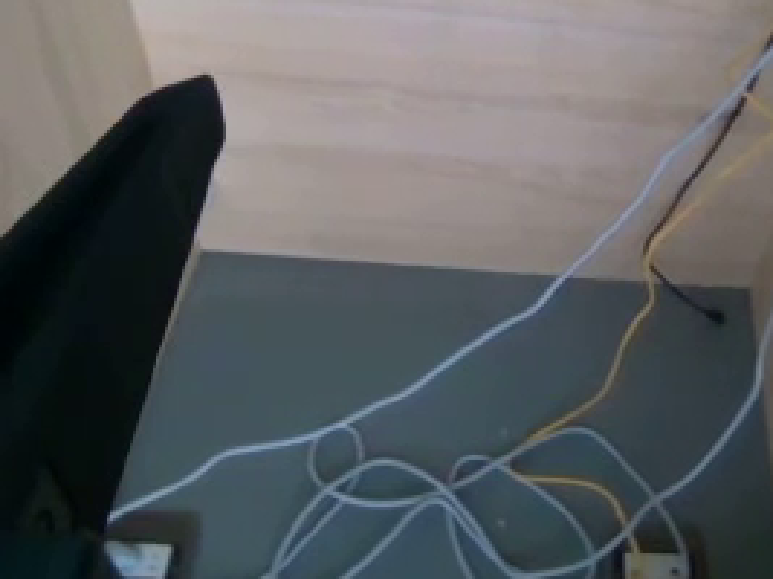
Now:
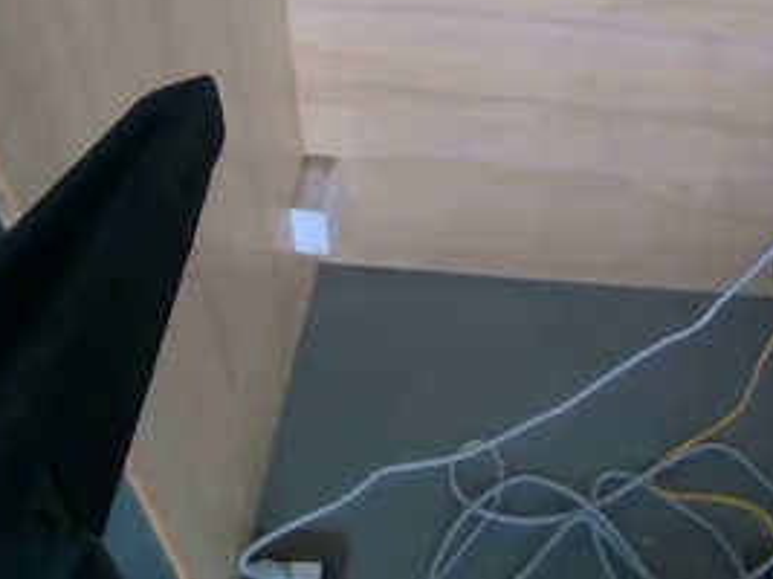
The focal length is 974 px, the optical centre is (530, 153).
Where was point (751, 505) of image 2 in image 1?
[601, 487]
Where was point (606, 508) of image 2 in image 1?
[460, 490]
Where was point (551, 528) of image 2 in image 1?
[403, 510]
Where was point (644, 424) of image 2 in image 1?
[507, 408]
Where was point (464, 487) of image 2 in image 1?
[321, 470]
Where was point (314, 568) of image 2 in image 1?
[163, 550]
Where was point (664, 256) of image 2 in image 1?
[537, 242]
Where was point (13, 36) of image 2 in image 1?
out of view
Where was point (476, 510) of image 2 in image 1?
[330, 493]
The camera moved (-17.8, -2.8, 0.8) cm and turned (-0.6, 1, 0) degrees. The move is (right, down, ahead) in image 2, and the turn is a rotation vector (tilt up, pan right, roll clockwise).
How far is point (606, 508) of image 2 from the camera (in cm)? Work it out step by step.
Match in image 1: (460, 490)
Lens distortion: small
Without the rotation = (460, 490) rotated by (0.6, -1, 0) degrees = (443, 479)
Parallax in x = 443 − 606 = -163 px
Pixels from centre = 443 − 530 = -87 px
Depth = (focal length × move right − pixels from centre × move ahead) ÷ parallax = (974 × (-17.8) − (-87) × 0.8) ÷ (-163) = (-17337.2 − (-69.6)) ÷ (-163) = -17267.6 ÷ (-163) = 105.9 cm
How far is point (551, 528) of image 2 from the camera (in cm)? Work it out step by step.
Match in image 1: (403, 510)
Lens distortion: small
Without the rotation = (403, 510) rotated by (0.6, -1, 0) degrees = (386, 499)
Parallax in x = 386 − 551 = -165 px
Pixels from centre = 386 − 530 = -144 px
Depth = (focal length × move right − pixels from centre × move ahead) ÷ parallax = (974 × (-17.8) − (-144) × 0.8) ÷ (-165) = (-17337.2 − (-115.2)) ÷ (-165) = -17222 ÷ (-165) = 104.4 cm
